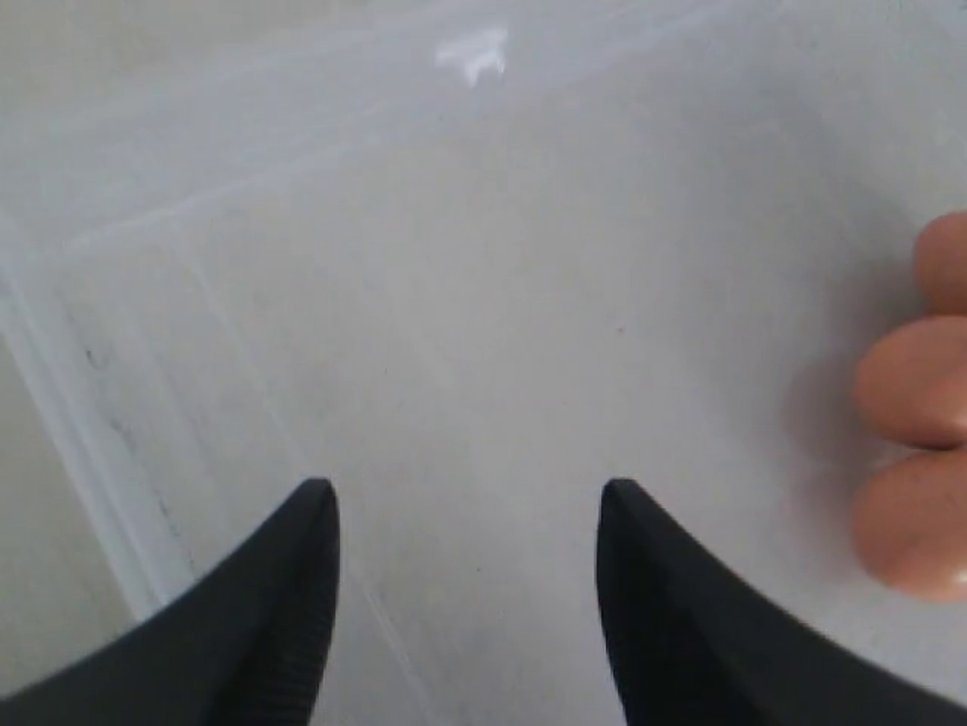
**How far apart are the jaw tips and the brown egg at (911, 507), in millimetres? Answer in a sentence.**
Measured at the fingertips, my distance to the brown egg at (911, 507) is 159 millimetres.

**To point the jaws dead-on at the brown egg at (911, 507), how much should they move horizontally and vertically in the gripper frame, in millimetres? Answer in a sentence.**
To center the brown egg at (911, 507) on the tool axis, the gripper moves 126 millimetres to the right and 51 millimetres down.

